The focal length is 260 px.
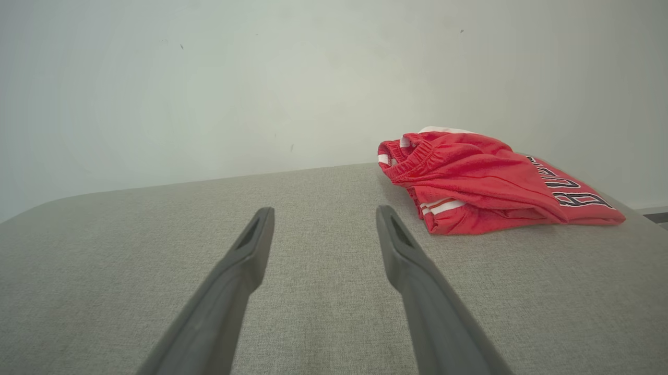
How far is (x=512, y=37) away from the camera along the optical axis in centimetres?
50.0

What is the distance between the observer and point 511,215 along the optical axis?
0.848ft

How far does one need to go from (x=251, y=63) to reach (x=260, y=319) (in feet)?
1.774

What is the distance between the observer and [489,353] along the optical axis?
0.053 meters

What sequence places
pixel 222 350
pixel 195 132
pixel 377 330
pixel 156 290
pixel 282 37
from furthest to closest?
1. pixel 195 132
2. pixel 282 37
3. pixel 156 290
4. pixel 377 330
5. pixel 222 350

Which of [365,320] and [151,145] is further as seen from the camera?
[151,145]

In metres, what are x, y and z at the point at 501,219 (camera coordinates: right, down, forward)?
(0.171, 0.013, 0.259)

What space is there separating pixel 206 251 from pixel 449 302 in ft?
0.912

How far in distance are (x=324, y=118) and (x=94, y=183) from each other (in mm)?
665

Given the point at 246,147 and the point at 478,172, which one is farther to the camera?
the point at 246,147

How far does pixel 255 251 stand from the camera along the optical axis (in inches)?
3.34

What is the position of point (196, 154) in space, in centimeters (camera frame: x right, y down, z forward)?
(-35.3, -13.4, 64.5)

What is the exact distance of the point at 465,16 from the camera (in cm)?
48.9

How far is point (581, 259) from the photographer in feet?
0.730

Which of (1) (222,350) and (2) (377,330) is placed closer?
(1) (222,350)

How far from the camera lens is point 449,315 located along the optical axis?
0.063 metres

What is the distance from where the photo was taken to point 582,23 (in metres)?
0.477

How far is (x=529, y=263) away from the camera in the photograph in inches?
8.87

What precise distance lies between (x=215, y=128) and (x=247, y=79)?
0.469 feet

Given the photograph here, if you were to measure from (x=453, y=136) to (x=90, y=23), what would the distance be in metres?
0.763

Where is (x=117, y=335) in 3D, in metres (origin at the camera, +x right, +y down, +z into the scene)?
(-0.183, 0.109, 0.206)

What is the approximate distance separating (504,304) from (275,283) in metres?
0.191

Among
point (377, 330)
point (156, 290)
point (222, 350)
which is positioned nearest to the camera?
point (222, 350)
